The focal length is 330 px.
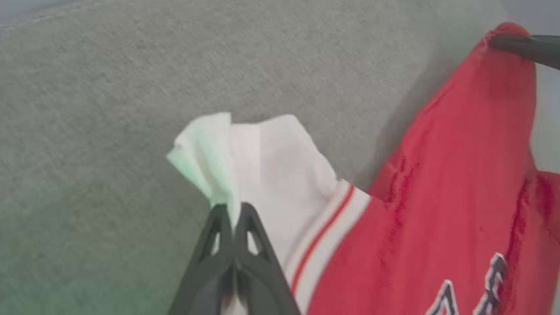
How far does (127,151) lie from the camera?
0.135m

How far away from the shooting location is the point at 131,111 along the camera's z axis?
13.8cm

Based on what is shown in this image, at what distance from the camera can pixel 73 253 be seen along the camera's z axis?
0.371 ft

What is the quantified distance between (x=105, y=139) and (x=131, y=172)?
0.018 metres

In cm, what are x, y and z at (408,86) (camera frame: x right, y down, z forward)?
(10.2, -5.7, 27.5)

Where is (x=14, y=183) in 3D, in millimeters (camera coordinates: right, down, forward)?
(-98, 10, 107)

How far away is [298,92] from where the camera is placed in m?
0.203

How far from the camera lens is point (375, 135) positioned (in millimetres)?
238

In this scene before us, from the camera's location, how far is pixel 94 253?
117mm

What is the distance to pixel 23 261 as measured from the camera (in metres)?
0.103

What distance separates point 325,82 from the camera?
0.724ft

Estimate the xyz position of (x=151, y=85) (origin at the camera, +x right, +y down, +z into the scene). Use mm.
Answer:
(-59, -34, 144)

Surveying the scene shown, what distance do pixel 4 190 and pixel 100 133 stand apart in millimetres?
41

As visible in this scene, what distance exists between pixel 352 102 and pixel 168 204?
0.484ft

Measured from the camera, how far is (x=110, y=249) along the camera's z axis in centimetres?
12.1
